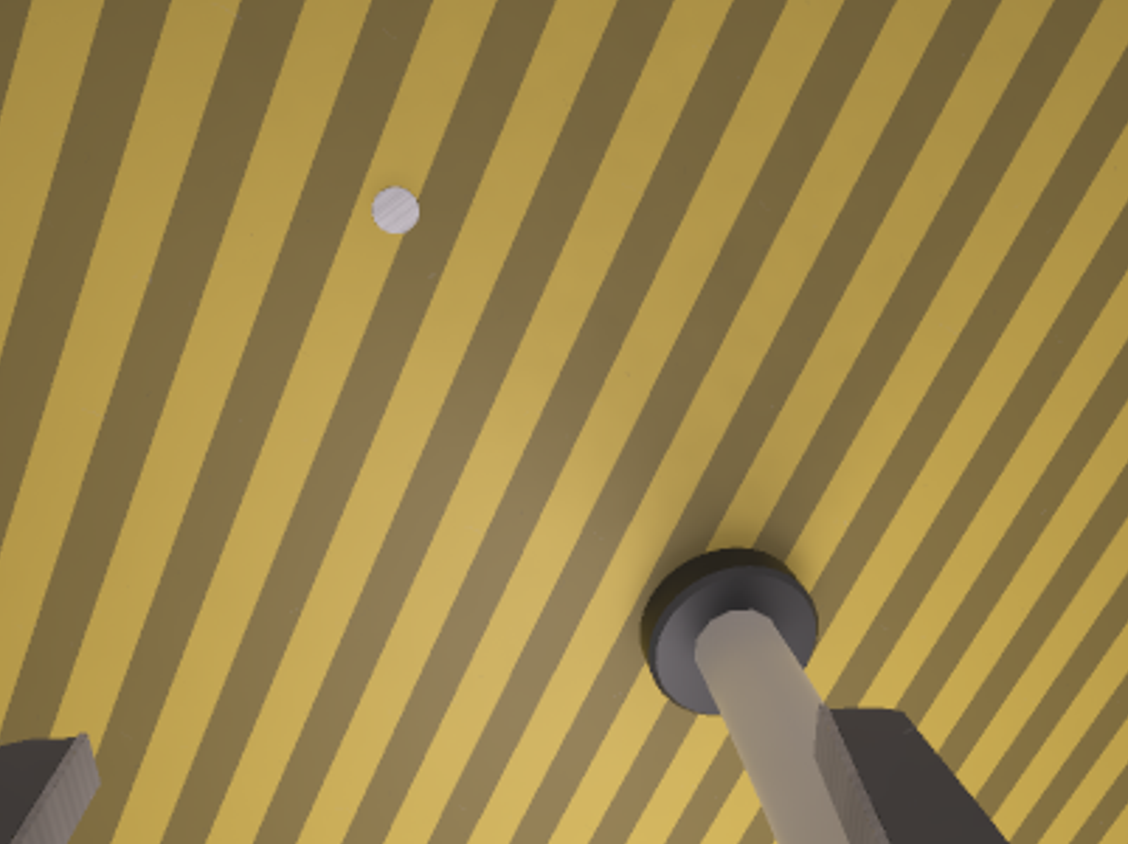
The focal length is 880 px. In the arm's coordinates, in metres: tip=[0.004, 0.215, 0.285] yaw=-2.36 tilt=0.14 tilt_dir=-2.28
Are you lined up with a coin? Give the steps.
Coin: pixel (395, 209)
Where the gripper would land: (405, 228)
Error right in the picture ≈ -0.004 m
Error up in the picture ≈ 0.008 m
Picture right, in the arm's axes = (cos(yaw), sin(yaw)) = (cos(-2.36), sin(-2.36)) = (-0.710, -0.704)
Picture up, in the arm's axes = (-sin(yaw), cos(yaw)) = (0.704, -0.710)
Move = error right * picture right + error up * picture up = -0.004 * (-0.710, -0.704) + 0.008 * (0.704, -0.710) = (0.008, -0.003) m
Target = tip + move = (0.004, 0.215) + (0.008, -0.003) = (0.012, 0.212) m
Distance to move = sqrt(0.008^2 + (-0.003)^2) = 0.009 m
Lined up (within 0.02 m)? 0.009 < 0.02, so yes
